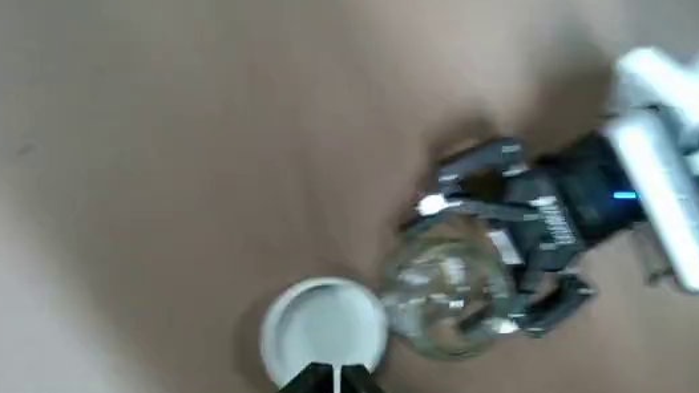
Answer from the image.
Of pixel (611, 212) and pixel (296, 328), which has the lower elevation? Pixel (296, 328).
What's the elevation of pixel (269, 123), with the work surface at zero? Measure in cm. 0.0 centimeters.
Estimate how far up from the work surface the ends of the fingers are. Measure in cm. 19.8 centimeters.
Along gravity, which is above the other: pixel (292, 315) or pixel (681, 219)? Pixel (681, 219).
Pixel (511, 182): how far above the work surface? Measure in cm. 6.7 centimeters.
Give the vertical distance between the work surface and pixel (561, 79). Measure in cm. 0.0 centimeters.
